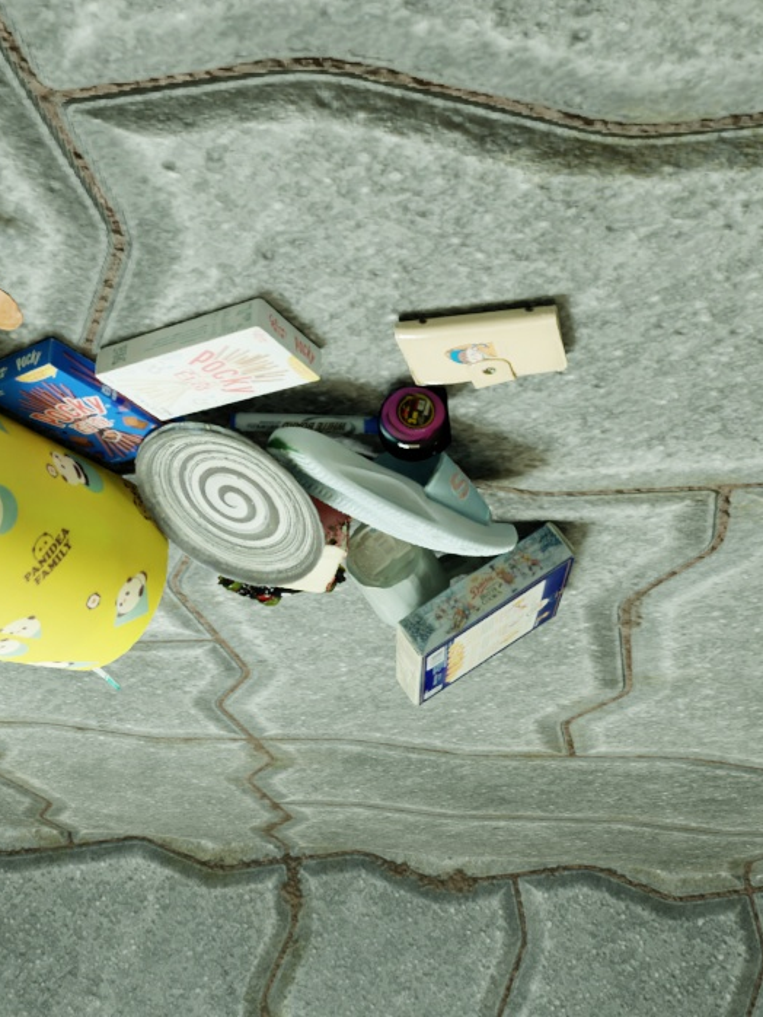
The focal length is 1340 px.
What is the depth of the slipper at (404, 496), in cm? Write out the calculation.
Edge pixels: (267, 441), (499, 555)
Actual size across the line of sight ≈ 21.7 cm
Size in pixels = √((499 - 267)² + (555 - 441)²) = 258 px
Distance from the camera = focal length × actual size / size in pixels = 1340 × 21.7 / 258 = 112.7 cm
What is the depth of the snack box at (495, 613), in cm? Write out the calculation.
Edge pixels: (396, 668), (572, 552)
Actual size across the line of sight ≈ 21.0 cm
Size in pixels = √((572 - 396)² + (668 - 552)²) = 211 px
Distance from the camera = focal length × actual size / size in pixels = 1340 × 21.0 / 211 = 133.4 cm
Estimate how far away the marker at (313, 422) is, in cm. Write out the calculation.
Edge pixels: (231, 422), (377, 425)
Actual size across the line of sight ≈ 12.1 cm
Size in pixels = √((377 - 231)² + (425 - 422)²) = 146 px
Distance from the camera = focal length × actual size / size in pixels = 1340 × 12.1 / 146 = 111.1 cm
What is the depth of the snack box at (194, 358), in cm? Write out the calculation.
Edge pixels: (105, 384), (303, 332)
Actual size across the line of sight ≈ 15.6 cm
Size in pixels = √((303 - 105)² + (384 - 332)²) = 205 px
Distance from the camera = focal length × actual size / size in pixels = 1340 × 15.6 / 205 = 102.0 cm
